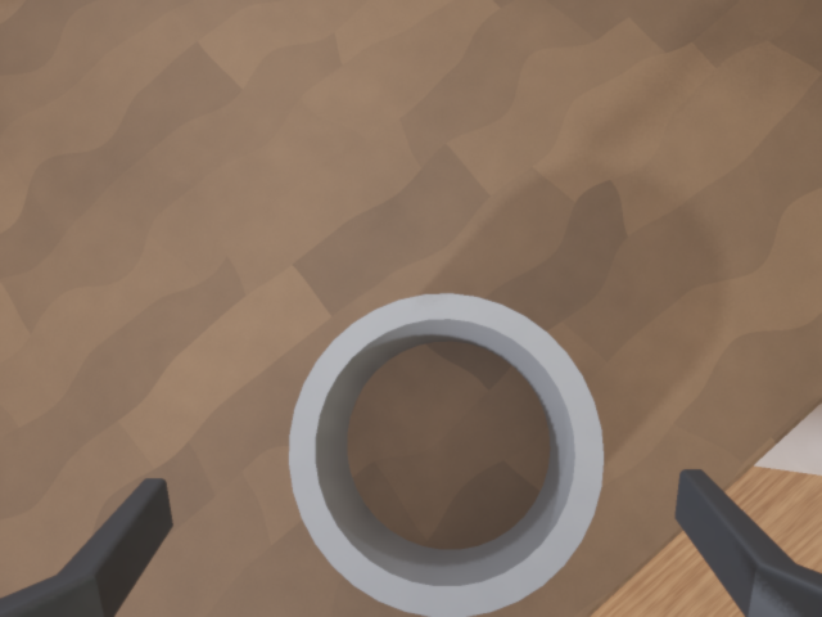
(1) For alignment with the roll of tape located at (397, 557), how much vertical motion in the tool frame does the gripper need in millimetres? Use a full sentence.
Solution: Viewed through the wrist-mounted camera, the roll of tape located at (397, 557) is displaced vertically from the gripper's boresight by 52 millimetres down.
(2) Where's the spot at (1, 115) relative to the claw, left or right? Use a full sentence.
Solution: Compared with the jaws, the spot at (1, 115) is off to the left.
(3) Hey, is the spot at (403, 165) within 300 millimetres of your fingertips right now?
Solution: yes
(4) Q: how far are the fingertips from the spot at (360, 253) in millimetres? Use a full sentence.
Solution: The straight-line distance between the gripper tips and the spot at (360, 253) is 128 millimetres.
